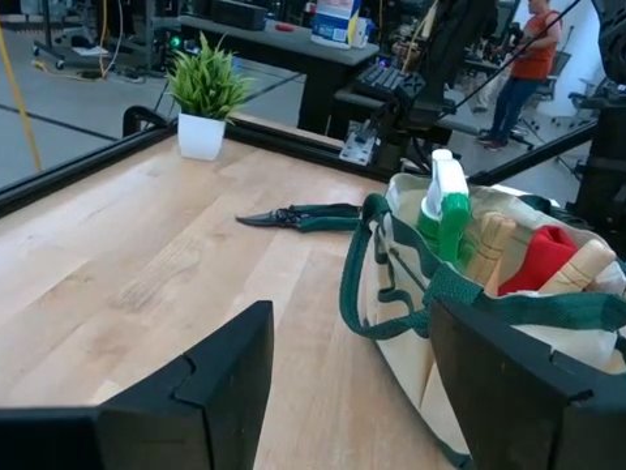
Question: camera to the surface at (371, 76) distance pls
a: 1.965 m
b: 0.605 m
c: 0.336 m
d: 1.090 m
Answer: d: 1.090 m

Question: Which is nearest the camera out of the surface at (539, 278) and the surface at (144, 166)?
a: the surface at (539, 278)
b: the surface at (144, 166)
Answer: a: the surface at (539, 278)

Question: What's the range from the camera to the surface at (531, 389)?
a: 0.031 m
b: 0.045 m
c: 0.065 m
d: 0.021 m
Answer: c: 0.065 m

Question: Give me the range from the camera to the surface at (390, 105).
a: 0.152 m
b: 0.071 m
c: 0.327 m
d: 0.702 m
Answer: d: 0.702 m

